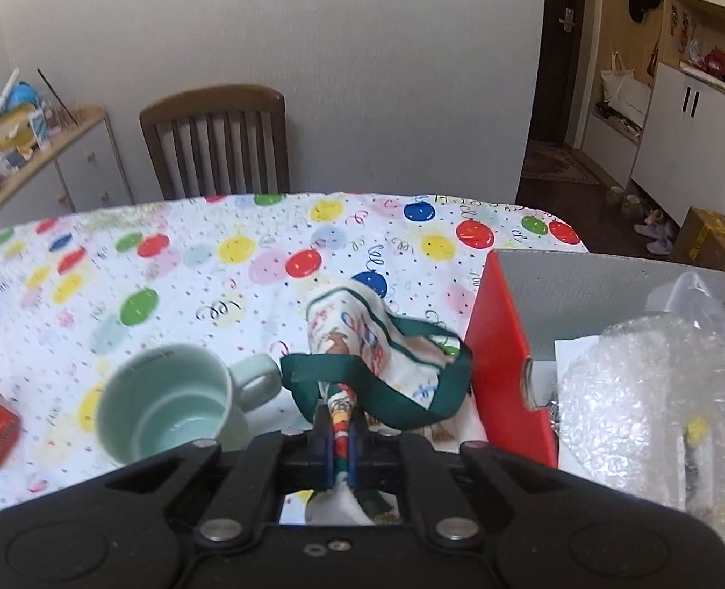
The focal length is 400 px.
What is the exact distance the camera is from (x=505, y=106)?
1.05 metres

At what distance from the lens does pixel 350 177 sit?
119.3 centimetres

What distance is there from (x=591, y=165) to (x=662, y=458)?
2841 millimetres

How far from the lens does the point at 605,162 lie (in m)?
2.26

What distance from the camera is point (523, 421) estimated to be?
0.17 m

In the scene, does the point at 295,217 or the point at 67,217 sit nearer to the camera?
the point at 295,217

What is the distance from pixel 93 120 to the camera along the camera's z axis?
2.936 ft

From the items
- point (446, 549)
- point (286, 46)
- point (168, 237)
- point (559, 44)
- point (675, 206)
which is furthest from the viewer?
point (559, 44)

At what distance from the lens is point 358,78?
38.94 inches

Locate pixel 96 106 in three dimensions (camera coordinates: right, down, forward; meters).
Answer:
(-0.796, -0.595, 0.925)

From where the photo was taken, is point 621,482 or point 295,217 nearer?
point 621,482

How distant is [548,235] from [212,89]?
93.0 cm

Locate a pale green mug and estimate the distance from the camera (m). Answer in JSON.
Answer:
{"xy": [167, 406], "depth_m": 0.238}

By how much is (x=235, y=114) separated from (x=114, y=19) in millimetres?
497

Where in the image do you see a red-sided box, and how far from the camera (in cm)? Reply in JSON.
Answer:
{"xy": [504, 342], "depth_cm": 20.4}

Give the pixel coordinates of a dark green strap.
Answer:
(408, 408)

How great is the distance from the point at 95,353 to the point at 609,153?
2.87 m

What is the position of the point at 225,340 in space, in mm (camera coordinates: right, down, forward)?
(-116, 38, 323)

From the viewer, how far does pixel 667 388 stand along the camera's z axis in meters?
0.19

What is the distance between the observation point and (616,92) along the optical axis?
6.739ft
